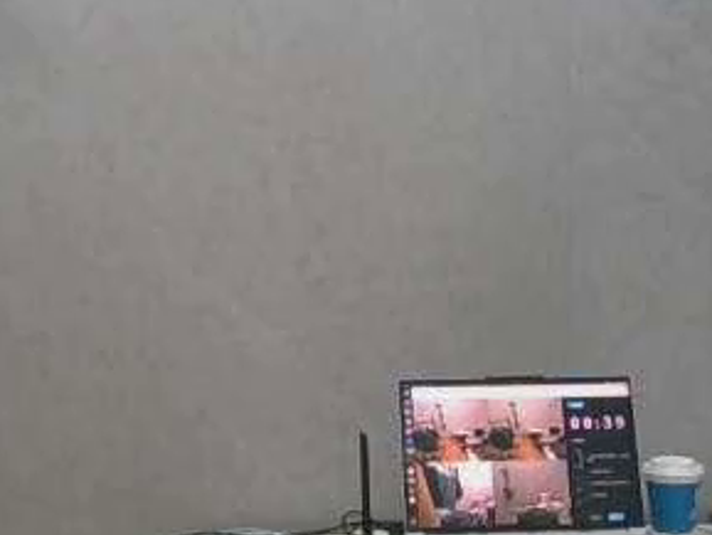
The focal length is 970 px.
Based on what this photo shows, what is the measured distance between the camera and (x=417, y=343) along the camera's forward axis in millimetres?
1628

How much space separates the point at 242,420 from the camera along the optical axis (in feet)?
5.251

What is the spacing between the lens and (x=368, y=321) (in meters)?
1.624

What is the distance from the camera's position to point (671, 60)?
1.681 meters

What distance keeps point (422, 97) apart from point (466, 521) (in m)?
0.699

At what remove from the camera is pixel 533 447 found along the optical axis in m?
1.430

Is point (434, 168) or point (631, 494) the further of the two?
point (434, 168)

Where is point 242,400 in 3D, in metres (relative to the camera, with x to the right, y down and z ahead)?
(-0.191, 0.224, 1.602)

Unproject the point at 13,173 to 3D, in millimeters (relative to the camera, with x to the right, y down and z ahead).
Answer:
(-571, -156, 1597)

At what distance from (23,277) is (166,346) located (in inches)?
10.47

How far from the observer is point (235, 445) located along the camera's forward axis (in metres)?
1.597

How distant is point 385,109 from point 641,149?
43.0cm

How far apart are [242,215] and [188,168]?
0.119m

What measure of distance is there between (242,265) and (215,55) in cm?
34.8

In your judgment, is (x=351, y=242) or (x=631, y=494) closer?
(x=631, y=494)

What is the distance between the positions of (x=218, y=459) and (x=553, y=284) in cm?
63.3

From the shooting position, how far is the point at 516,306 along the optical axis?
5.392 feet

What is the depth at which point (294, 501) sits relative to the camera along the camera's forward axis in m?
1.599

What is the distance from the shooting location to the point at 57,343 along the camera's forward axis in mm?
1586

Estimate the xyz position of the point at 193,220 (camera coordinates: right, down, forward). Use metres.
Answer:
(-0.272, -0.077, 1.612)
